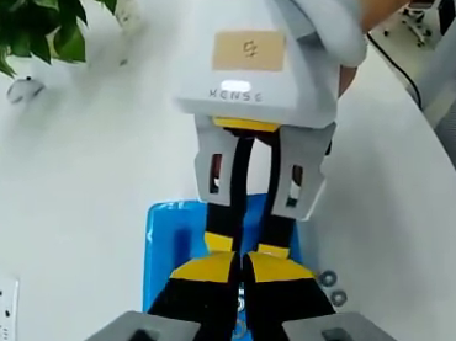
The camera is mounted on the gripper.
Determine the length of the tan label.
2.5 centimeters

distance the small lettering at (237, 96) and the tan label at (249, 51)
1.7 centimeters

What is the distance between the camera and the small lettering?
8.9 centimeters

